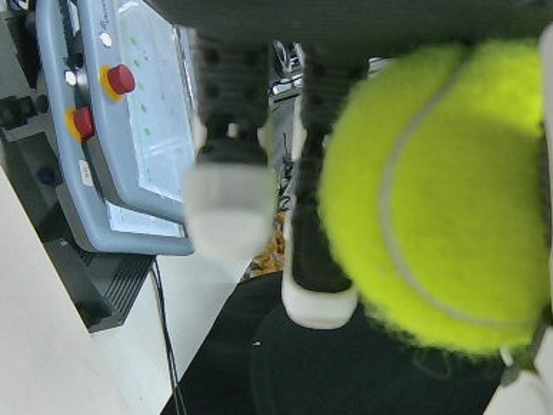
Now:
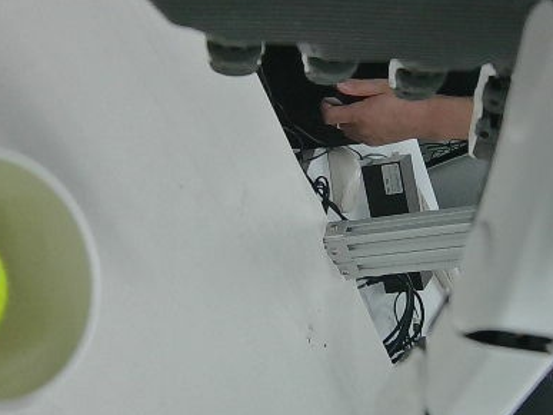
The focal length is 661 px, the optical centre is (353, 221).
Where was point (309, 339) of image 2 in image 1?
out of view
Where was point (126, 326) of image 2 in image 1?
out of view
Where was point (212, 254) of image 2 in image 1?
out of view
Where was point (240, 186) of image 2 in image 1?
out of view
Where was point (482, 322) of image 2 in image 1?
on the gripper
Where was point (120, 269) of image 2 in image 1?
out of view
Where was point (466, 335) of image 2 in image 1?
on the gripper
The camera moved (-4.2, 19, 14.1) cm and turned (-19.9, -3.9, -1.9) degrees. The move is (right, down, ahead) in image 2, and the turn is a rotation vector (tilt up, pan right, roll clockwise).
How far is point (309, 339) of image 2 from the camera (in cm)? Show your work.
In image 1: out of view, so can't triangulate
Depth ≈ 65.3 cm
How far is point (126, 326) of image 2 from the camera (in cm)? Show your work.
In image 1: out of view, so can't triangulate
Depth ≈ 41.2 cm
